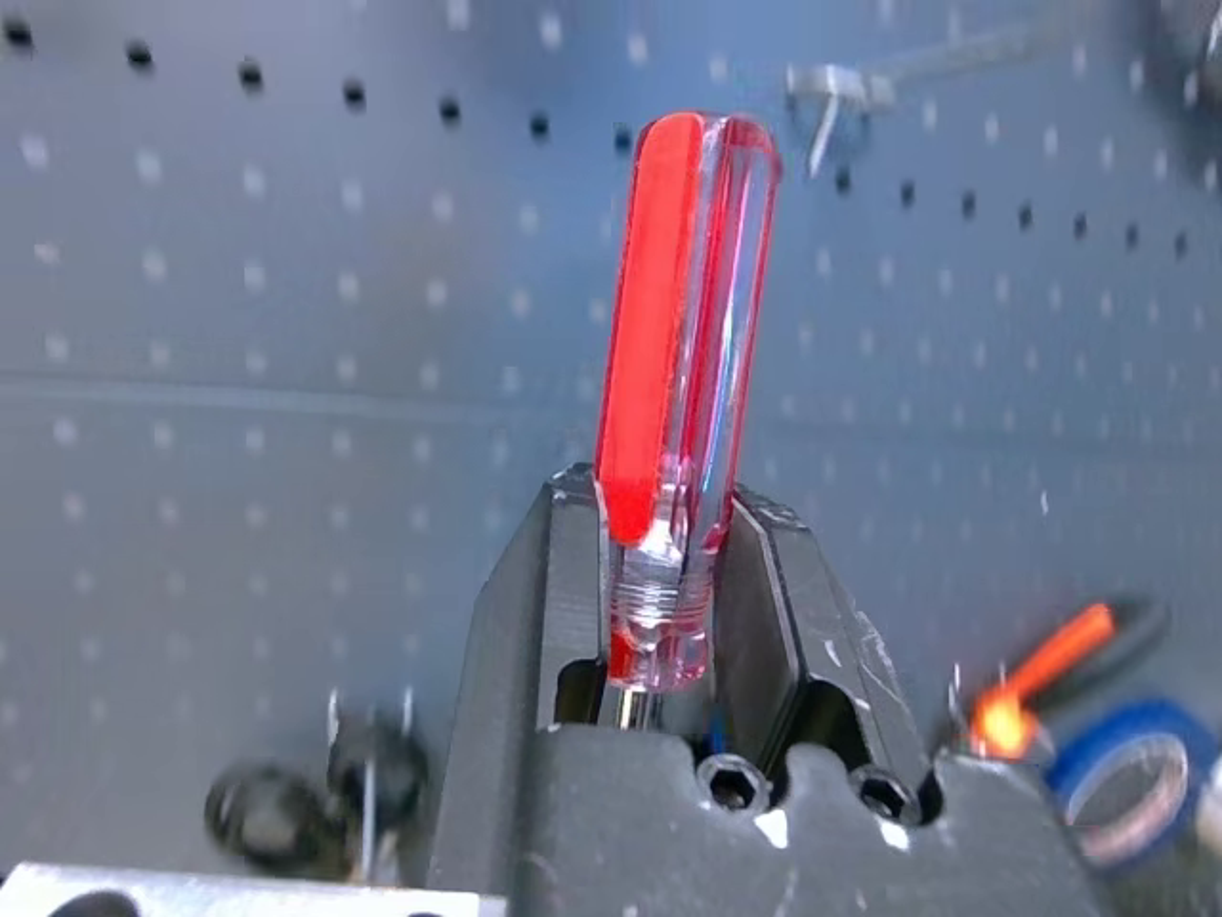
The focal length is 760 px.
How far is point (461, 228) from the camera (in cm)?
22.0
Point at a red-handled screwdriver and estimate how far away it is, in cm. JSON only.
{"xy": [669, 384], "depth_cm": 11.2}
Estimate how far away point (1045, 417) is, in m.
0.282
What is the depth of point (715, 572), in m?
0.116
